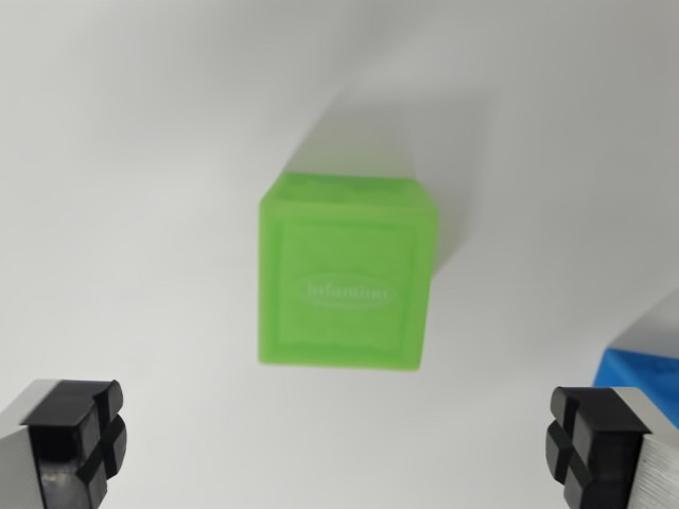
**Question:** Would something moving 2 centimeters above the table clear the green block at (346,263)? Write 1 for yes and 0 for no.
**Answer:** 0

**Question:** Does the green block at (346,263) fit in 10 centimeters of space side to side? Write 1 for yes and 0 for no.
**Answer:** 1

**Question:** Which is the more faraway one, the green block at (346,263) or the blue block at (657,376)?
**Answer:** blue block

